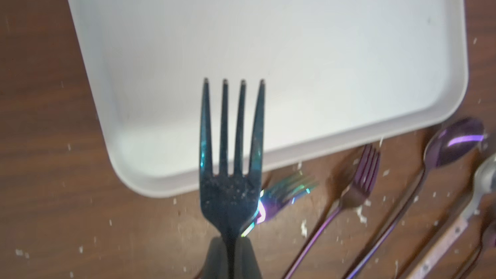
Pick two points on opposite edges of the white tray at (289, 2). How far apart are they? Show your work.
Real span ≈ 34.3 cm
Opposite edges: (80, 49), (465, 27)
Apparent span = √((465 − 80)² + (49 − 27)²) = 386 px
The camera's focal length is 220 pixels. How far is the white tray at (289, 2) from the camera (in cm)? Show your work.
Distance from the camera = focal length × real span ÷ apparent span = 220 × 34.3 ÷ 386 = 19.5 cm
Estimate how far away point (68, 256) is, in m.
0.17
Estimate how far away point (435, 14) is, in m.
0.22
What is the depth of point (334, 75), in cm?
20.3
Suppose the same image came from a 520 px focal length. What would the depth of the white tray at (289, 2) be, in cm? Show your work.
Distance from the camera = focal length × real span ÷ apparent span = 520 × 34.3 ÷ 386 = 46.2 cm
